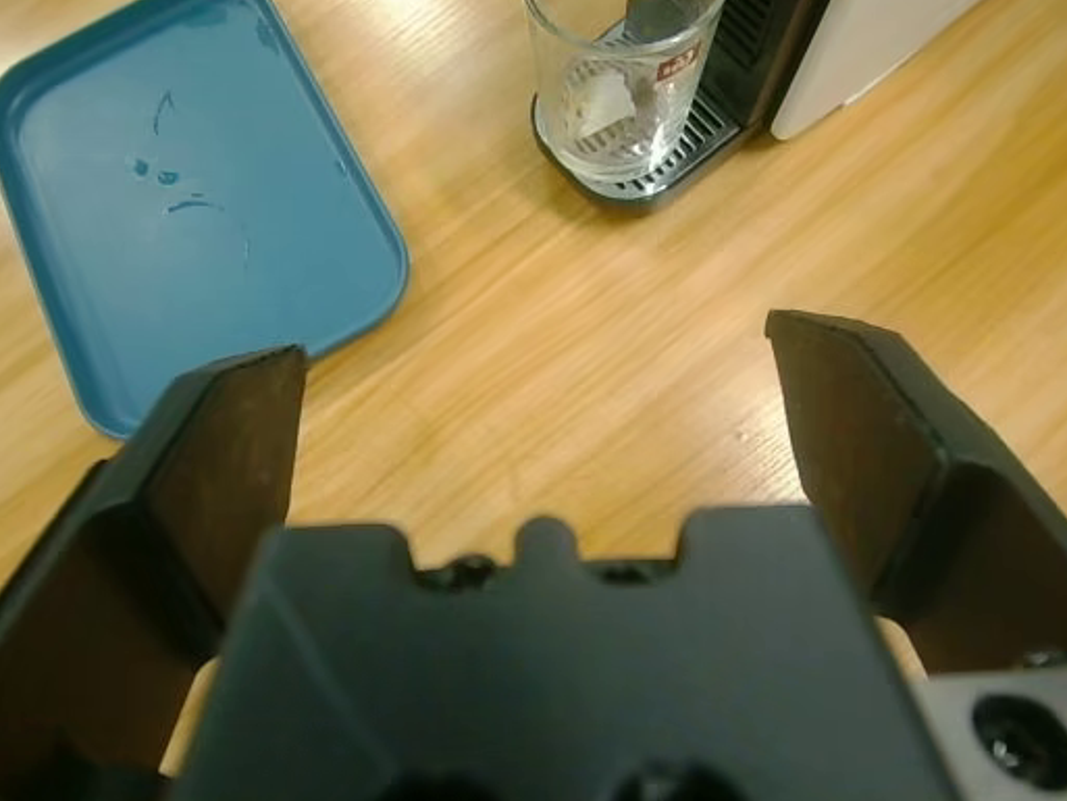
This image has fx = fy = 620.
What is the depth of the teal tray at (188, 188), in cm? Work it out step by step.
Actual span ≈ 17.1 cm
Edges: (32, 275), (337, 123)
Apparent span = √((337 - 32)² + (275 - 123)²) = 341 px
Distance = focal length × actual span / apparent span = 620 × 17.1 / 341 = 31.1 cm
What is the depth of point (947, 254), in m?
0.29
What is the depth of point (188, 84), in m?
0.34
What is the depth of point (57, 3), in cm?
35.5
